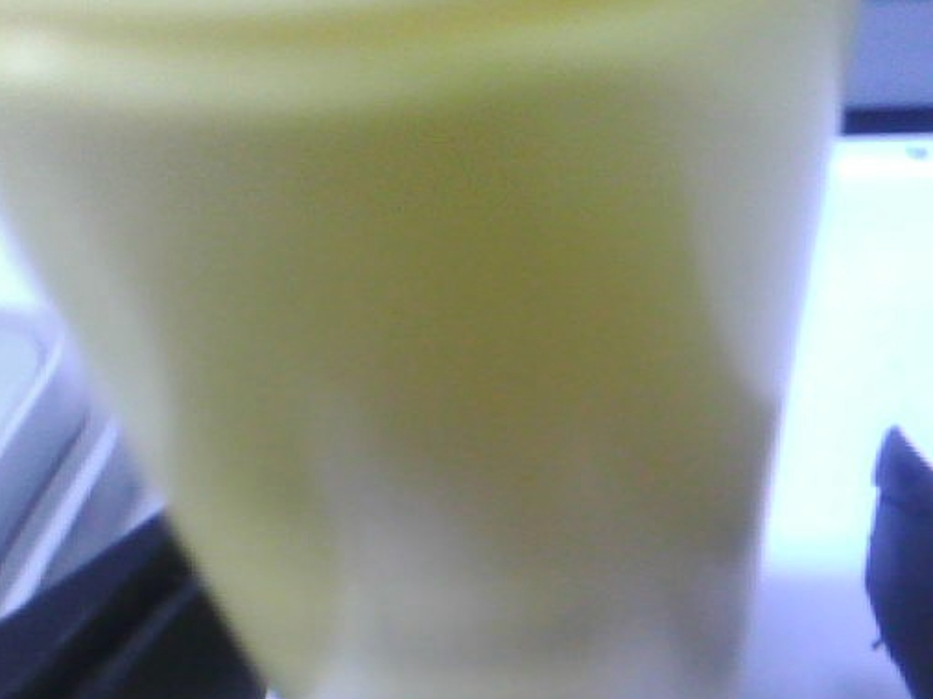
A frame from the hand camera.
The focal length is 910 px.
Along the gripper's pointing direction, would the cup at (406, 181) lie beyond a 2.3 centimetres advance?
yes
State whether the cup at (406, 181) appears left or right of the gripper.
Pretty sure it's left.
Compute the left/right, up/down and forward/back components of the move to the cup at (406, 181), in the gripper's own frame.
It's 2.5 centimetres to the left, 3.6 centimetres up and 4.1 centimetres forward in the gripper's frame.
